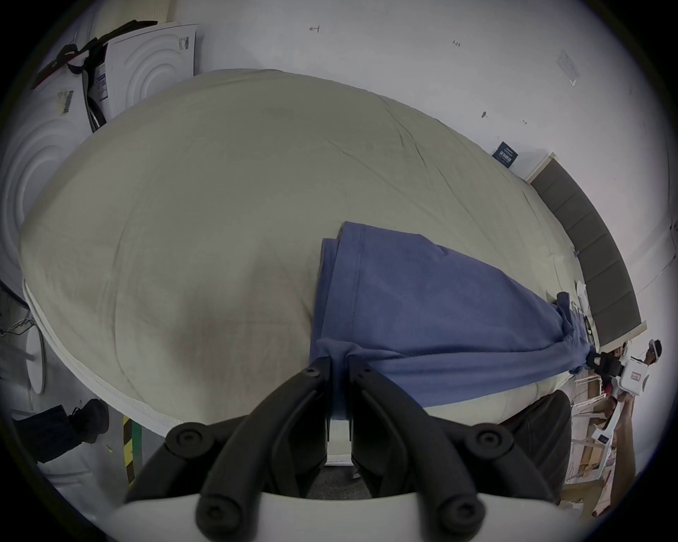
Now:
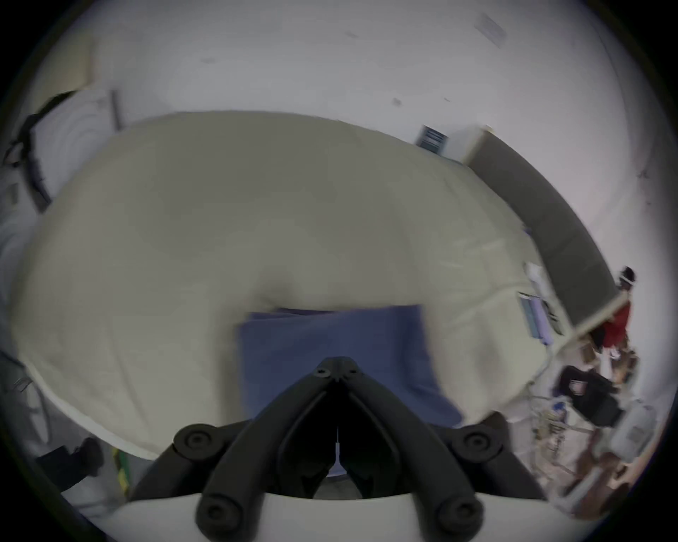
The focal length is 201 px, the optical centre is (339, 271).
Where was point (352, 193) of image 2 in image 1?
[476, 183]
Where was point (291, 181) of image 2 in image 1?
[430, 154]
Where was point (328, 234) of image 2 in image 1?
[478, 212]
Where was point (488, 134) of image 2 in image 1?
[553, 161]
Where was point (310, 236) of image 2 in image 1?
[468, 209]
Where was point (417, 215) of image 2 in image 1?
[517, 217]
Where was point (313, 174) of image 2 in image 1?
[442, 155]
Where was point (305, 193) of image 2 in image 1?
[447, 170]
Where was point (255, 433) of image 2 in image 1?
on the gripper
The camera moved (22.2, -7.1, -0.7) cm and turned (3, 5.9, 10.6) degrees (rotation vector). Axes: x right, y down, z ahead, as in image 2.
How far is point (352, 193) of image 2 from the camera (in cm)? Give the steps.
Same point in image 1: (476, 183)
Lens distortion: too large to triangulate
Depth ≈ 43.9 cm
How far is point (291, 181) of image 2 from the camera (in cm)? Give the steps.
Same point in image 1: (430, 154)
Lens distortion: too large to triangulate
Depth ≈ 41.1 cm
